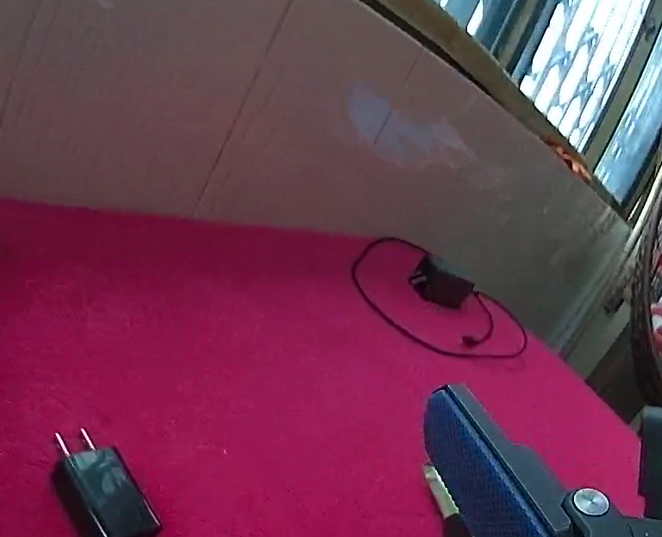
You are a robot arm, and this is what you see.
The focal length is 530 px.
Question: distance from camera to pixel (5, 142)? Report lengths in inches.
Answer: 12.4 inches

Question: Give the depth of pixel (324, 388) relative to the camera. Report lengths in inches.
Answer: 14.3 inches

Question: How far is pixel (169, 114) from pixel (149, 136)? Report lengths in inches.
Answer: 0.9 inches

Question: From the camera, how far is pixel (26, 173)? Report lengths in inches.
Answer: 13.4 inches

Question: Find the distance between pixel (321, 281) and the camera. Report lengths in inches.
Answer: 20.0 inches

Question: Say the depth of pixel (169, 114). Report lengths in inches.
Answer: 15.7 inches

